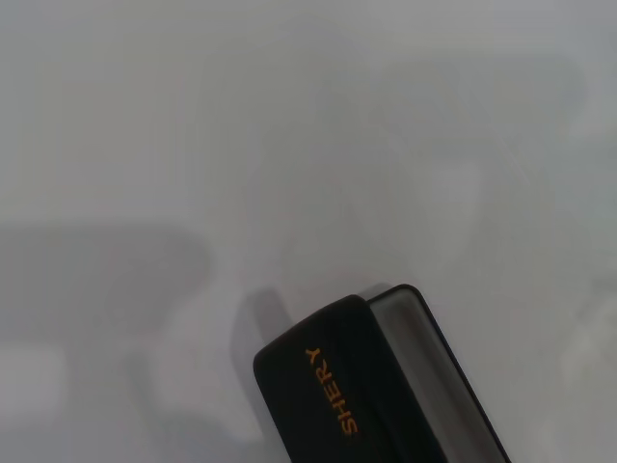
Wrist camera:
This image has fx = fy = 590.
Question: Does the gap between the lens and the surface at (560, 441) exceed 50 centimetres?
a. No b. Yes
Answer: a

Question: What depth does the camera see the surface at (293, 145) at?
a. 28.5 centimetres b. 17.0 centimetres c. 48.0 centimetres
Answer: a

Question: The surface at (241, 56) and the surface at (100, 311): which one is nearer to the camera?
a. the surface at (100, 311) b. the surface at (241, 56)
Answer: a

Question: What depth would a depth sensor at the camera report for the surface at (48, 102)?
a. 14.6 centimetres b. 28.1 centimetres
Answer: b

Question: Could you tell me how far apart the surface at (48, 102) and the surface at (560, 441) really are?
a. 27.9 centimetres b. 46.7 centimetres
Answer: a

Question: From the camera, how far is the surface at (96, 244)?
a. 38.2 centimetres b. 18.2 centimetres c. 55.4 centimetres d. 26.4 centimetres
Answer: d

Question: What distance is there between the surface at (241, 56) and the surface at (96, 244)?
a. 11.7 centimetres b. 7.1 centimetres
Answer: a

